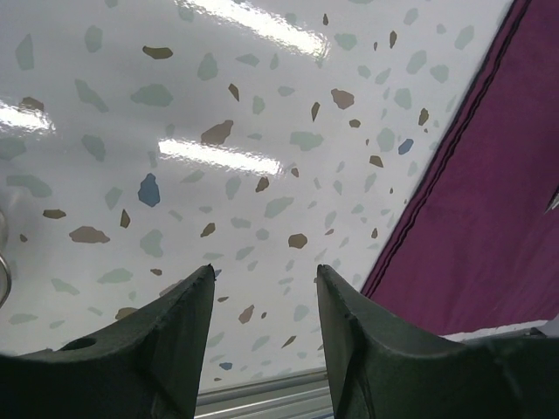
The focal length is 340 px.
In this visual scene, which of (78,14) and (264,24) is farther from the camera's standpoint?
(264,24)

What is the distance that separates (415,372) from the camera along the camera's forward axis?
0.150 feet

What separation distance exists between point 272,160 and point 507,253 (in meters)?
0.387

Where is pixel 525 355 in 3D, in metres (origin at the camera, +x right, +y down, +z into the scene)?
(0.024, 0.014, 0.033)

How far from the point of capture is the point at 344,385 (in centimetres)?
8.8

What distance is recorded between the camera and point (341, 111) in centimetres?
23.4

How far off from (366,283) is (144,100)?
264 millimetres

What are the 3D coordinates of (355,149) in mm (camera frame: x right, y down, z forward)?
(53, -47, 256)

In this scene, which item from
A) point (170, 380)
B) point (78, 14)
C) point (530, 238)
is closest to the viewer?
point (170, 380)

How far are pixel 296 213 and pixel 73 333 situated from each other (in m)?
0.176

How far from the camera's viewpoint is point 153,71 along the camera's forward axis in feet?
0.568

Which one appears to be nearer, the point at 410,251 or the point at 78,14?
the point at 78,14

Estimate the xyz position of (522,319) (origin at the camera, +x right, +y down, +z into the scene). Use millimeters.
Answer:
(433, 196, 614)

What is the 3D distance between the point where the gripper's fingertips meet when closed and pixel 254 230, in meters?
0.105

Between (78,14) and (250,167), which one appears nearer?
(78,14)

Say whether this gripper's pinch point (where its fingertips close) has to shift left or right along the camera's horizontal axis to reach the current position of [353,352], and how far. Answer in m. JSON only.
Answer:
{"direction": "right", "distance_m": 0.024}

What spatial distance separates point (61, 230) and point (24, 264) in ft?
0.095

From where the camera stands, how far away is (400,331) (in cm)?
7.8

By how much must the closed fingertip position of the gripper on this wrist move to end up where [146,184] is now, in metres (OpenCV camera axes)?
(-0.074, -0.041, 0.052)

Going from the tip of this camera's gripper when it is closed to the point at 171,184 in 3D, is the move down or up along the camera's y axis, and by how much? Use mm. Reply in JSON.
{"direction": "up", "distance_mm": 41}

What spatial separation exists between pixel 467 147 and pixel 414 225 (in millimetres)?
84

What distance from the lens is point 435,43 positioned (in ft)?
0.789

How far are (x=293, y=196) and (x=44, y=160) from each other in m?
0.153

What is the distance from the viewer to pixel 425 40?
0.236 meters

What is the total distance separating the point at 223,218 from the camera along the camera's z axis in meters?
0.235

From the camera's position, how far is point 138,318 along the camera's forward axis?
0.292 feet

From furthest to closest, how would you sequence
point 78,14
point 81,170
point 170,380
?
point 81,170
point 78,14
point 170,380
